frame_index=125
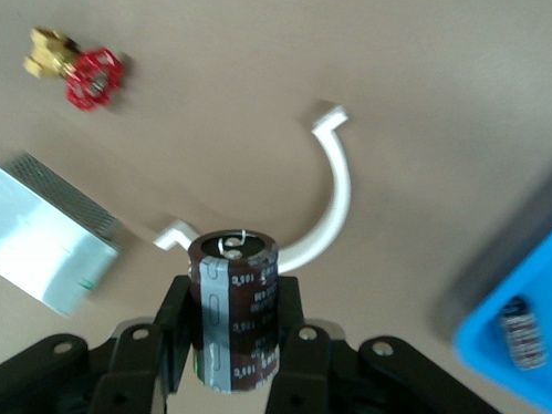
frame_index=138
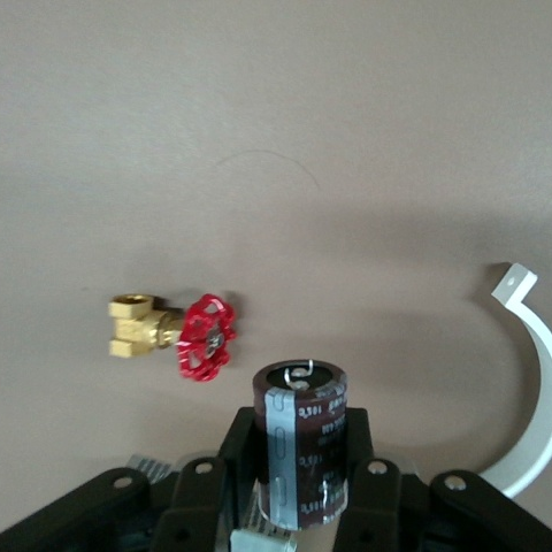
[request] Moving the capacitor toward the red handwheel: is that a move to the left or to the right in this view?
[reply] left
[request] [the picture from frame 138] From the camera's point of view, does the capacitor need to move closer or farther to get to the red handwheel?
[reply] farther
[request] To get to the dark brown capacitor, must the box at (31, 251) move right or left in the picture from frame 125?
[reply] right
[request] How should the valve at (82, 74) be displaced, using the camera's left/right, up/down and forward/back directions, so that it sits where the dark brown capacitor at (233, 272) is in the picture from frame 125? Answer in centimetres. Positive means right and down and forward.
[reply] [12.4, 9.3, -19.0]
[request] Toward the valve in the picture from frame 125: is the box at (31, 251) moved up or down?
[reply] up
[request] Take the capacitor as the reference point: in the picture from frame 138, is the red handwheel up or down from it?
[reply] up
